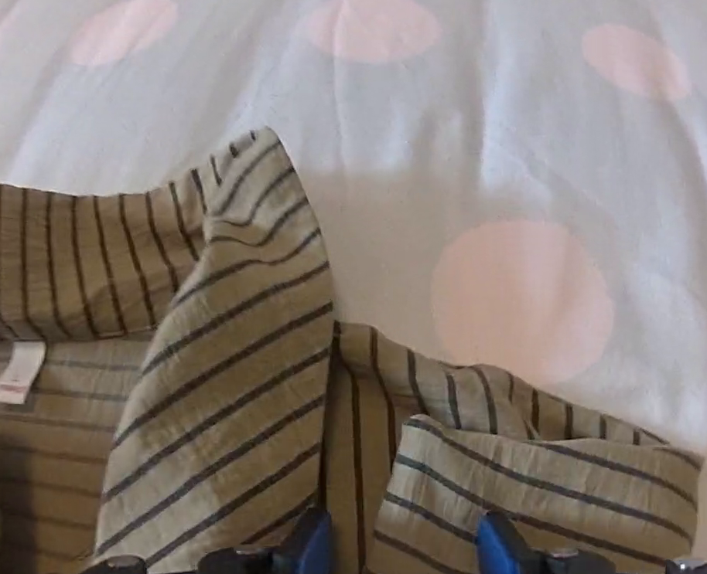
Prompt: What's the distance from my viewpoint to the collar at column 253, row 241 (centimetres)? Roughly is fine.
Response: The depth is 18 cm.

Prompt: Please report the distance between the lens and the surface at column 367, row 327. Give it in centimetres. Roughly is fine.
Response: Approximately 18 cm.

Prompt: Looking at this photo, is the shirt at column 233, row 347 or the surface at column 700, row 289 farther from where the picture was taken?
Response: Farther: the surface at column 700, row 289

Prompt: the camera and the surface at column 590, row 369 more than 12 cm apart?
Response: Yes

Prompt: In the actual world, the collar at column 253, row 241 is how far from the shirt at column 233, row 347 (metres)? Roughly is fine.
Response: 0.04 m or so.

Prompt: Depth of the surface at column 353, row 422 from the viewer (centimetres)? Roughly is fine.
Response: About 18 cm.

